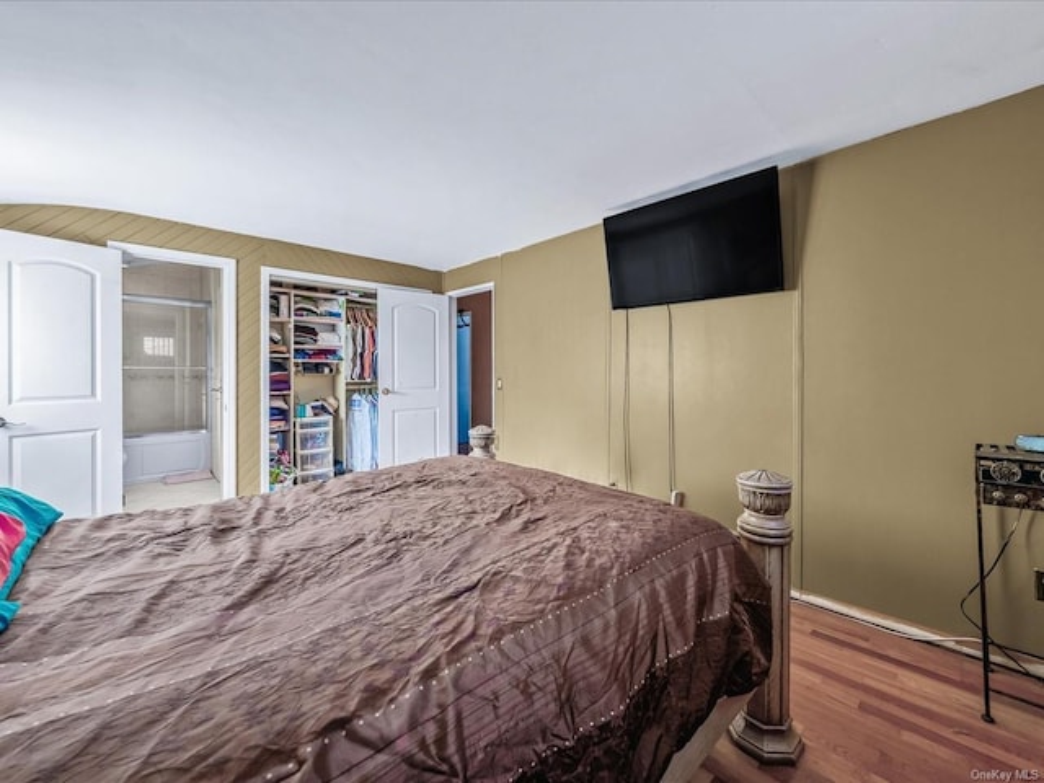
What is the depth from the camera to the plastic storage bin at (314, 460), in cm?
457.4
